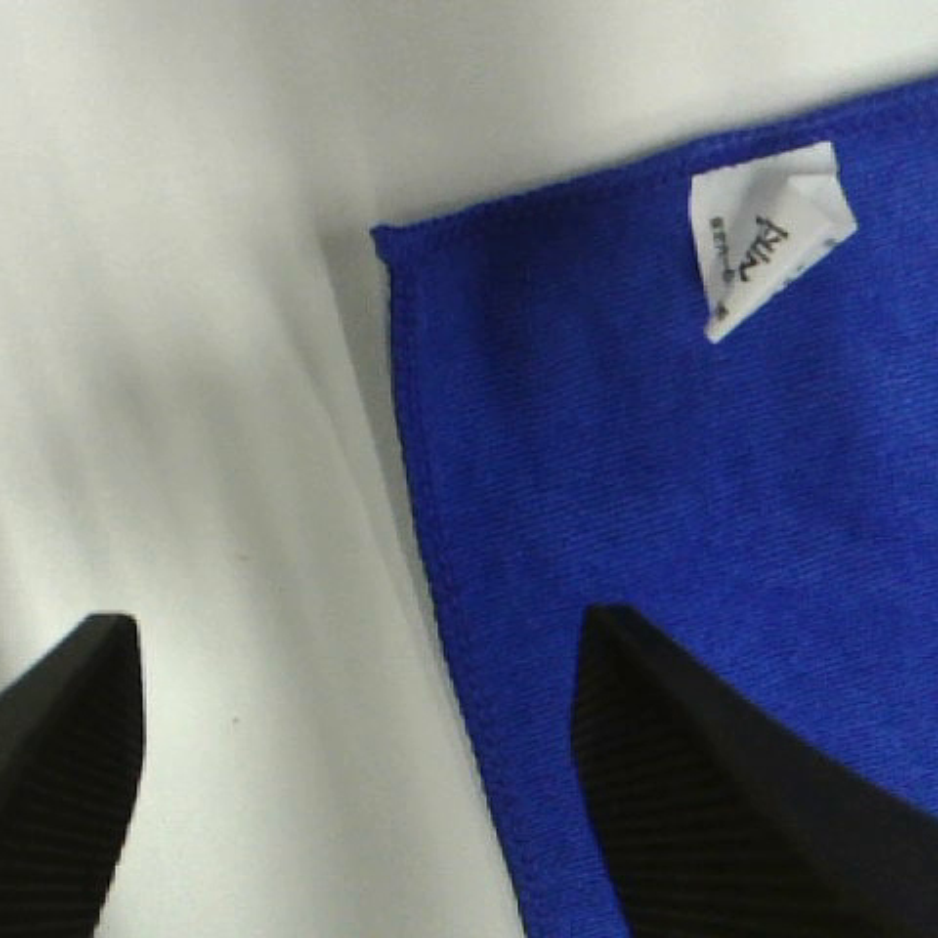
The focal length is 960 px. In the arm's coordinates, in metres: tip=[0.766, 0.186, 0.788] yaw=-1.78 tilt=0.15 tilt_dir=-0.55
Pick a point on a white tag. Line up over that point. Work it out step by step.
White tag: at (770, 215)
Spot straight below the gripper: (333, 527)
Error right in the picture ~ 0.071 m
Error up in the picture ~ 0.057 m
Picture right, in the arm's axes = (cos(yaw), sin(yaw)) = (cos(-1.78), sin(-1.78)) = (-0.208, -0.978)
Picture up, in the arm's axes = (-sin(yaw), cos(yaw)) = (0.978, -0.208)
Move = error right * picture right + error up * picture up = 0.071 * (-0.208, -0.978) + 0.057 * (0.978, -0.208) = (0.041, -0.081) m
New position = tip + move = (0.766, 0.186) + (0.041, -0.081) = (0.807, 0.105) m
Distance to move = sqrt(0.041**2 + (-0.081)**2) = 0.091 m
Already lined up (within 0.02 m)? 0.091 >= 0.02, so no
